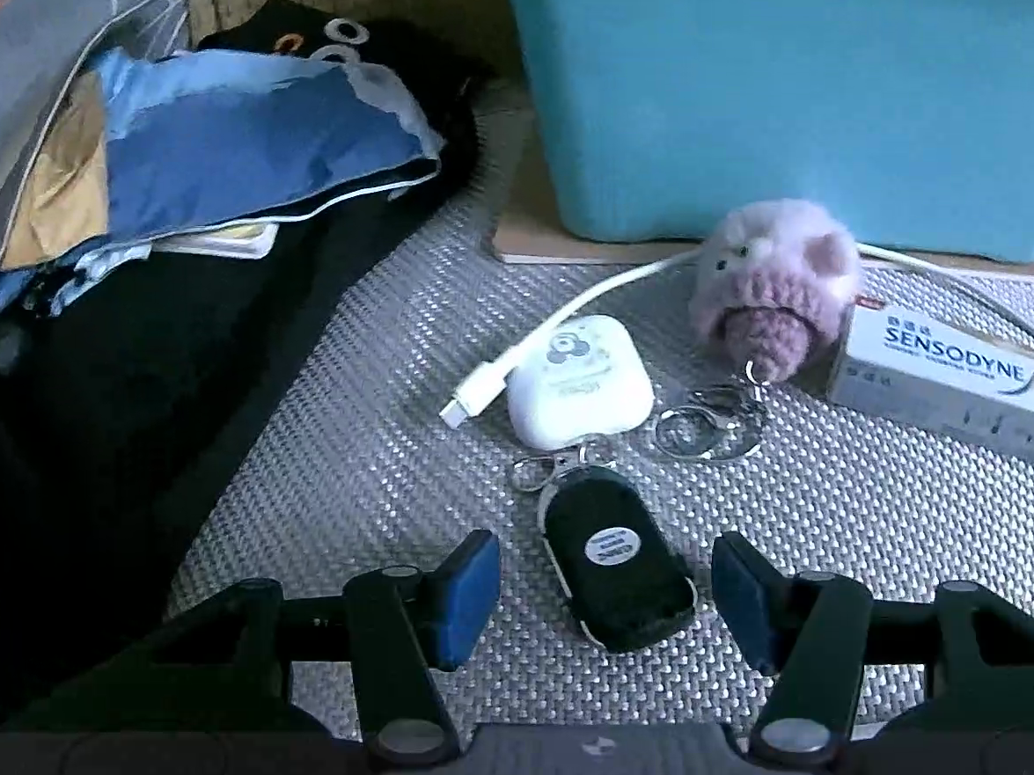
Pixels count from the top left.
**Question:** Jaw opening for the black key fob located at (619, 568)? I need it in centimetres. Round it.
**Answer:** Best guess: 3 cm.

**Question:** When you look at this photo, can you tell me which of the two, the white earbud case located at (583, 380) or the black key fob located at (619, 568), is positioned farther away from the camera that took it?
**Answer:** The white earbud case is further away.

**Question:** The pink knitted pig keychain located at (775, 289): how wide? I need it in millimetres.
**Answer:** 51 mm wide.

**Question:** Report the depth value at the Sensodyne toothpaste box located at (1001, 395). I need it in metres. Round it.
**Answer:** Approximately 0.17 m.

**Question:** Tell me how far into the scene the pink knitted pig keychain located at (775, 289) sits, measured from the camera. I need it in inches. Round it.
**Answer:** Its depth is about 7 in.

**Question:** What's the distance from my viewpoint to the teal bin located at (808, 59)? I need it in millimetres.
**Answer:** Depth: 180 mm.

